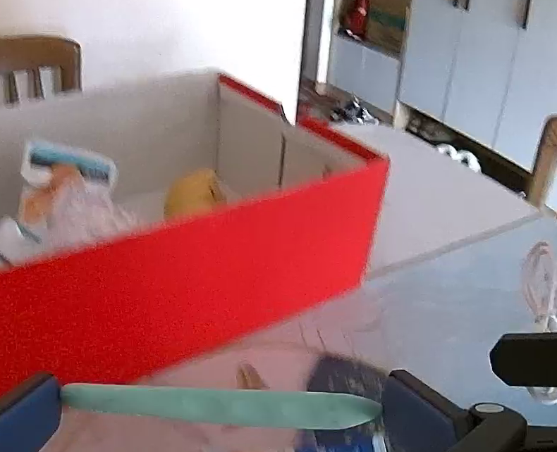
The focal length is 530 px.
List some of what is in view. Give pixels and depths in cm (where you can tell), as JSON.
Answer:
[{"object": "cable", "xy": [541, 276]}, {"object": "open red box", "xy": [157, 304], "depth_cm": 27.0}, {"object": "pale green stick", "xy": [221, 406], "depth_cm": 13.9}]

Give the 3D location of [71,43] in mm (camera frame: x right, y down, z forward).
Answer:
(-424, -390, 999)

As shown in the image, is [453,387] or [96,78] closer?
[453,387]

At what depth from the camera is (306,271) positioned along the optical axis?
1.122 ft

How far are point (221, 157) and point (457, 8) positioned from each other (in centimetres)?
218.4

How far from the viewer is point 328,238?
337 mm

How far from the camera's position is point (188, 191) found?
40.0cm

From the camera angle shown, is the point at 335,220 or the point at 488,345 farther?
the point at 488,345

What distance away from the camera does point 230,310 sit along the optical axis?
31.2cm

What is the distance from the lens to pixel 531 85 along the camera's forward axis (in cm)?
202.4

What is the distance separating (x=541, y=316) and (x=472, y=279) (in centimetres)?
24.6

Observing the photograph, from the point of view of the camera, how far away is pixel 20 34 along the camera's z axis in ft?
3.217

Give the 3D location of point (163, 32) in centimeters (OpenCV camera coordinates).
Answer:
(-25.9, -45.8, 115.8)

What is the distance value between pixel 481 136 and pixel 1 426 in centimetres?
251.4

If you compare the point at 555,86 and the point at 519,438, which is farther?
the point at 555,86

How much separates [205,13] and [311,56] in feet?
7.072

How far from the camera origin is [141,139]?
0.451 metres

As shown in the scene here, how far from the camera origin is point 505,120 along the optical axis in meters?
2.200
